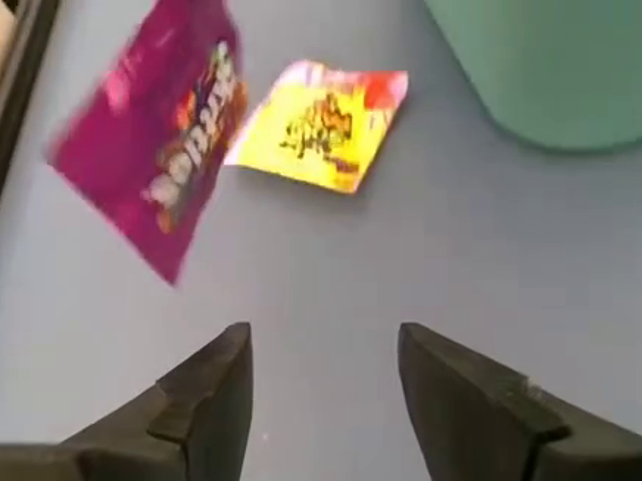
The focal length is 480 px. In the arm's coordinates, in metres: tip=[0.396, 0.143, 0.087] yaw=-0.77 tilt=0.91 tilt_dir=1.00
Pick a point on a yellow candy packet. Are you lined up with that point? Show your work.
Yellow candy packet: pixel (320, 124)
Spot straight below the gripper: (373, 434)
Error right in the image ≈ -0.011 m
Error up in the image ≈ 0.158 m
Image right, in the arm's axes = (cos(yaw), sin(yaw)) = (cos(-0.77), sin(-0.77)) = (0.718, -0.696)
Image up, in the arm's axes = (-sin(yaw), cos(yaw)) = (0.696, 0.718)
Move = error right * image right + error up * image up = -0.011 * (0.718, -0.696) + 0.158 * (0.696, 0.718) = (0.102, 0.121) m
New position = tip + move = (0.396, 0.143) + (0.102, 0.121) = (0.498, 0.264) m
Distance to move = sqrt(0.102^2 + 0.121^2) = 0.158 m
Lined up (within 0.02 m)? 0.158 >= 0.02, so no
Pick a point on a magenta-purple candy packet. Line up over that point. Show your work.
Magenta-purple candy packet: pixel (158, 134)
Spot straight below the gripper: (373, 434)
Error right in the image ≈ -0.045 m
Error up in the image ≈ 0.066 m
Image right, in the arm's axes = (cos(yaw), sin(yaw)) = (cos(-0.77), sin(-0.77)) = (0.718, -0.696)
Image up, in the arm's axes = (-sin(yaw), cos(yaw)) = (0.696, 0.718)
Move = error right * image right + error up * image up = -0.045 * (0.718, -0.696) + 0.066 * (0.696, 0.718) = (0.014, 0.079) m
New position = tip + move = (0.396, 0.143) + (0.014, 0.079) = (0.410, 0.222) m
Distance to move = sqrt(0.014^2 + 0.079^2) = 0.080 m
Already lined up (within 0.02 m)? 0.080 >= 0.02, so no
